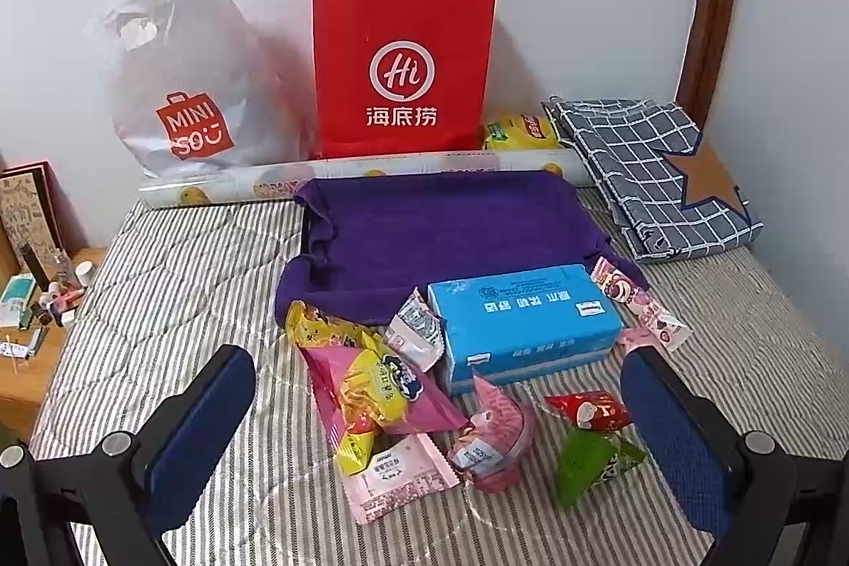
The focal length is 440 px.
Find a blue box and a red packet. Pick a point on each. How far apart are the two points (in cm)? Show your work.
Blue box: pixel (522, 325), depth ≈ 34.3 cm
Red packet: pixel (590, 410), depth ≈ 28.4 cm
Offset across the image ≈ 6.8 cm
Depth offset = 34.3 − 28.4 = 5.9 cm
Straight-line distance = √(offset across the image² + depth offset²) = √(6.8² + 5.9²) = 9.0 cm
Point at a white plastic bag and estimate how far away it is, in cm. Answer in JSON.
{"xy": [190, 86], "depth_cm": 45.4}
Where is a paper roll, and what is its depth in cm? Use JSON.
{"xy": [362, 175], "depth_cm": 55.4}
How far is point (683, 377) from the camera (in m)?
0.366
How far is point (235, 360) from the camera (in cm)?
9.5
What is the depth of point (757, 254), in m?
0.639
